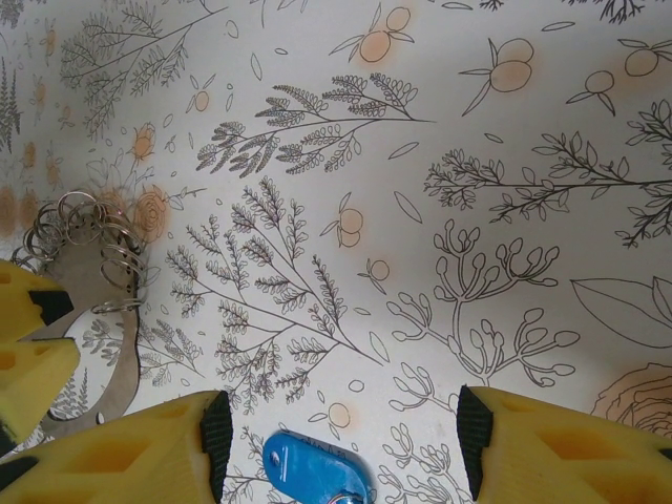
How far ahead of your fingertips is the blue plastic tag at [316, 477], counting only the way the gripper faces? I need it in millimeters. 31 millimetres.
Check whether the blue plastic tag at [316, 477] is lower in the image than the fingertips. Yes.
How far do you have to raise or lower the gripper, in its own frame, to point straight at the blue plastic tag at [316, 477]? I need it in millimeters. 66 millimetres down.
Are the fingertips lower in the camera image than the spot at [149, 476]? No.
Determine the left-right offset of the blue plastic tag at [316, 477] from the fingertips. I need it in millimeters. 9 millimetres to the left.
